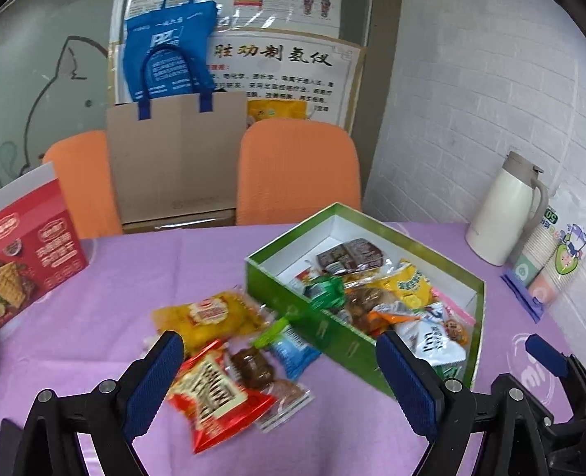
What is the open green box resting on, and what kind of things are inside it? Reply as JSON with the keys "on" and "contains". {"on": "table", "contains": "wrapped sweets"}
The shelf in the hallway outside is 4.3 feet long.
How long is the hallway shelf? 4.3 feet
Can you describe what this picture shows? A gripper's black fingers reach over a purple table with wrapped sweets scattered beside an open green box, with orange chairs, bags and a white brick wall behind.
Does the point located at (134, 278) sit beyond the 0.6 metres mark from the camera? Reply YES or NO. NO
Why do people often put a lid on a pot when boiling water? A lid traps heat, so the water boils faster.
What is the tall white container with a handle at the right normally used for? Keeping drinks hot or cold
